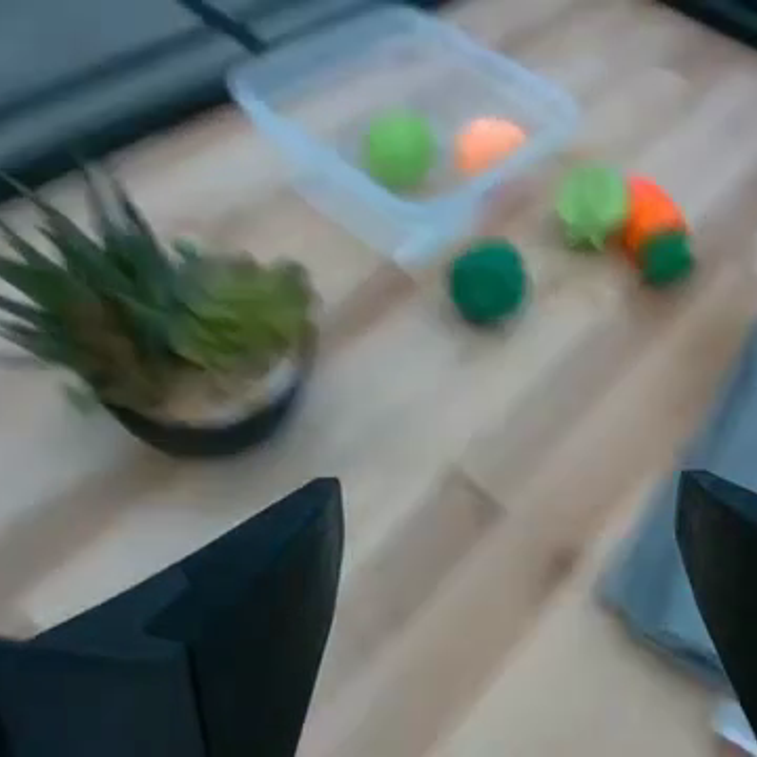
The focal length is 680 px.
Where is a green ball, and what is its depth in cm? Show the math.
Pixel: (486, 280)
Endpoints: (471, 248), (506, 318)
Size in pixels = √((506 − 471)² + (318 − 248)²) = 78 px
Real size ≈ 4.4 cm
Distance from the camera = focal length × real size ÷ size in pixels = 680 × 4.4 ÷ 78 = 38.4 cm
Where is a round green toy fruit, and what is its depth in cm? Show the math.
Pixel: (594, 190)
Endpoints: (591, 165), (591, 247)
Size in pixels = 247 − 165 = 82 px
Real size ≈ 5.5 cm
Distance from the camera = focal length × real size ÷ size in pixels = 680 × 5.5 ÷ 82 = 45.6 cm
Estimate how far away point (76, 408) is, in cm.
35.0
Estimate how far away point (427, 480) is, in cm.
35.2
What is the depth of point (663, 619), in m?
0.302
